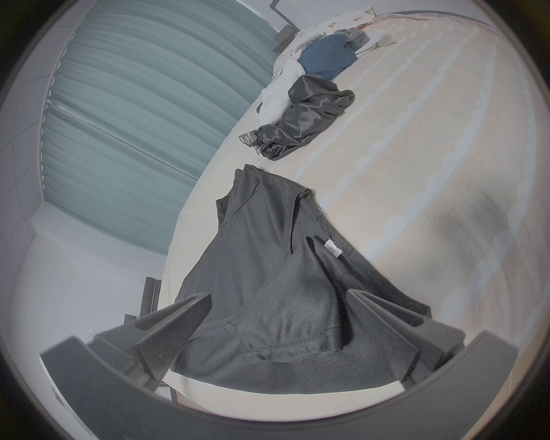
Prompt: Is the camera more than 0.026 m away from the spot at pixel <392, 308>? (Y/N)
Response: Y

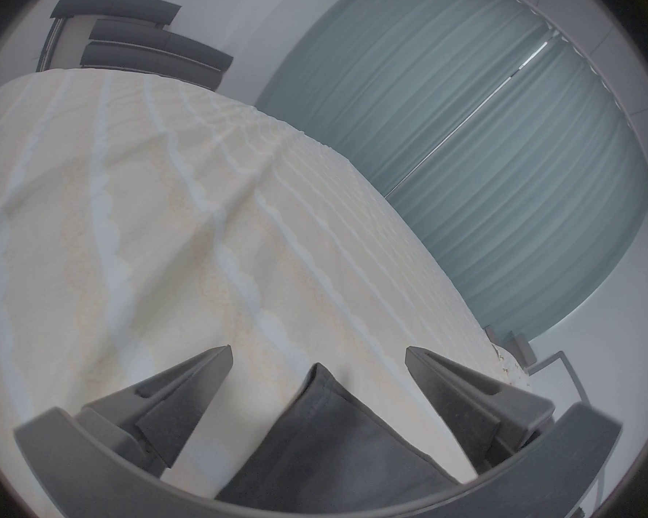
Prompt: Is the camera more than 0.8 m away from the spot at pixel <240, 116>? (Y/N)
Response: N

